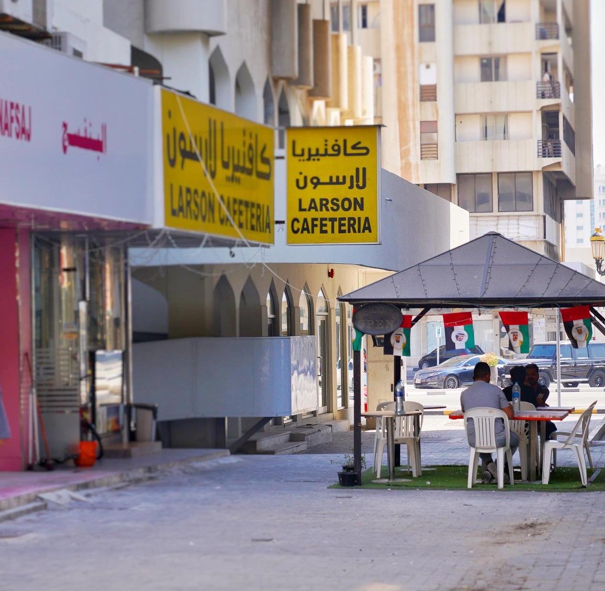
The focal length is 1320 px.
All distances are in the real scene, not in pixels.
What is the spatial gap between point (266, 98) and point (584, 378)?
2473 centimetres

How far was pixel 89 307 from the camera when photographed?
55.6 feet

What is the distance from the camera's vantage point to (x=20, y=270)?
15320 millimetres

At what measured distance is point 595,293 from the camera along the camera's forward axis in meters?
14.9

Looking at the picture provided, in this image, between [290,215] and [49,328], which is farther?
[290,215]

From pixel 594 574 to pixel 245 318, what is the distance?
44.0 ft

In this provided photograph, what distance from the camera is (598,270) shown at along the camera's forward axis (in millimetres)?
36940

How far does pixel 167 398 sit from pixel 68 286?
3.64 metres

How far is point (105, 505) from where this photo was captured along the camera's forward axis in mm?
13402

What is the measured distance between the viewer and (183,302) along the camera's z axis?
20022 millimetres

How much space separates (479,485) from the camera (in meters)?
15.4

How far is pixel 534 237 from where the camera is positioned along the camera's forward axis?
6326 centimetres

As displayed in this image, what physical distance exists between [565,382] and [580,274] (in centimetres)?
3064

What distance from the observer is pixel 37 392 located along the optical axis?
16.0 meters

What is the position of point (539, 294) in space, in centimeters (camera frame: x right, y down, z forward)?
(274, -1, 1522)

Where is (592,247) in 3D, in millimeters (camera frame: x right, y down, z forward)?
(8179, -1348, 37006)

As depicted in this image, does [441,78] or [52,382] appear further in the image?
[441,78]

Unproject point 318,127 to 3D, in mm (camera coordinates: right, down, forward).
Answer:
(229, -2370, 18535)

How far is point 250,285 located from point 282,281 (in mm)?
1793

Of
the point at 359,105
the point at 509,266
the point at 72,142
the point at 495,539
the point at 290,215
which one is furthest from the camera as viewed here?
the point at 359,105

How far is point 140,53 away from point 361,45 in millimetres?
43630

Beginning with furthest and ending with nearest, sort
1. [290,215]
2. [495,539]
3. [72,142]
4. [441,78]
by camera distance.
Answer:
[441,78] > [290,215] > [72,142] > [495,539]

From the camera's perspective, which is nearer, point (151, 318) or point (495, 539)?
point (495, 539)
